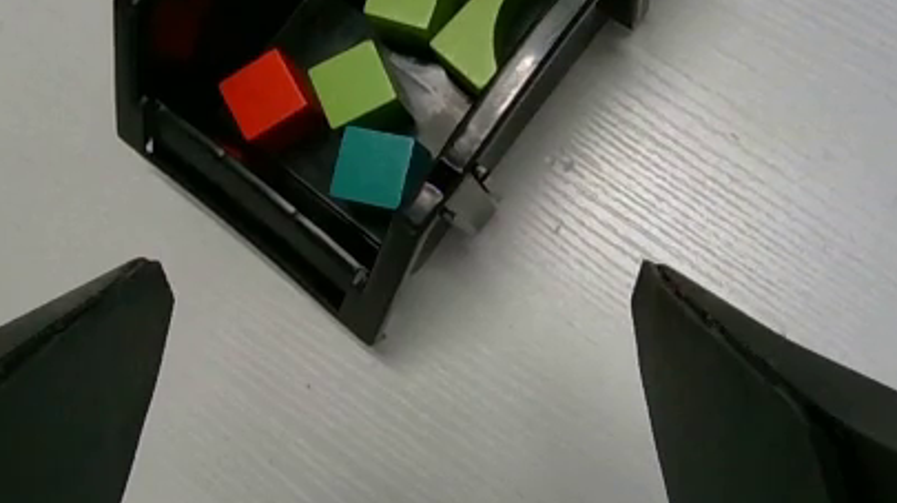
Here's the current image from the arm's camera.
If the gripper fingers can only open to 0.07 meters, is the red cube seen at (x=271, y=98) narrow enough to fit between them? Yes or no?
Yes
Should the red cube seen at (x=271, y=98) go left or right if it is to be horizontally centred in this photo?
right
